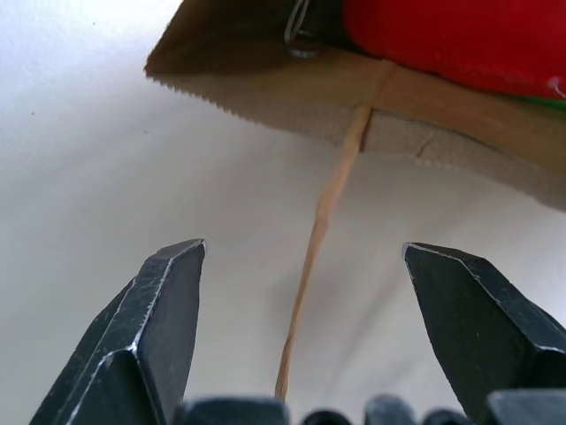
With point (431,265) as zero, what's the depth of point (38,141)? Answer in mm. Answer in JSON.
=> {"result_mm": 78}
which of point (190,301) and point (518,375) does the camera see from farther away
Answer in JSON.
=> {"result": "point (190,301)"}
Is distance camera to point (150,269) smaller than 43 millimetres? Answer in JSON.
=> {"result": false}
